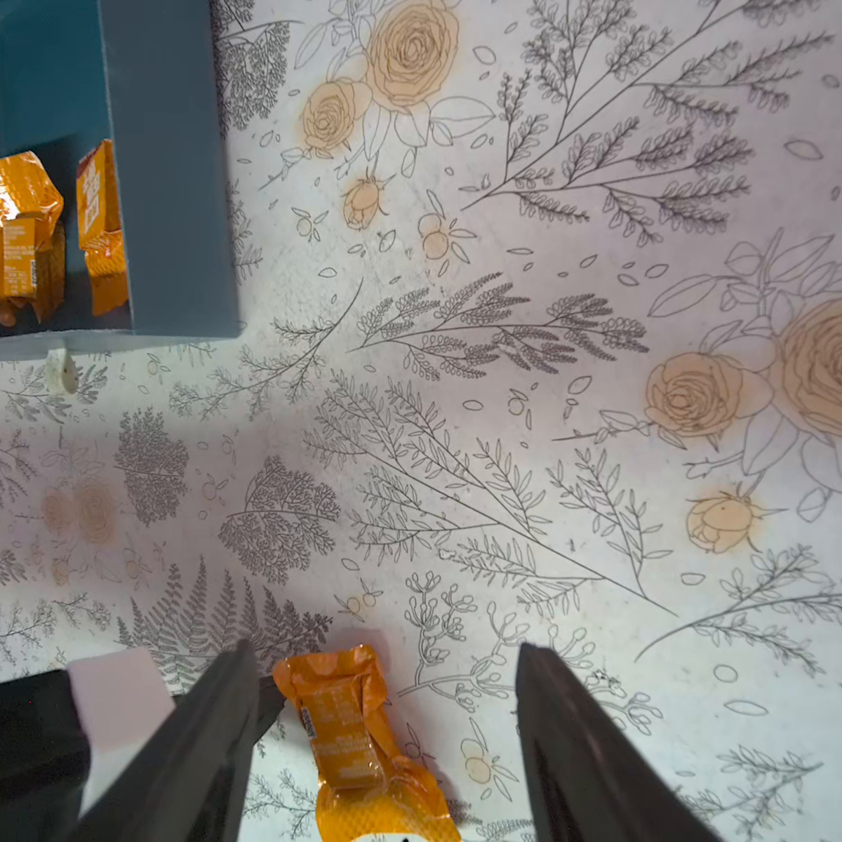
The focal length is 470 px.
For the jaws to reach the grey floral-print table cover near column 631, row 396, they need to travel 3.4 inches right, 0.7 inches up and 3.5 inches forward.
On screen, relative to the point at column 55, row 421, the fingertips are lower.
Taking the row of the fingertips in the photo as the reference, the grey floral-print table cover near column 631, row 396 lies above it.
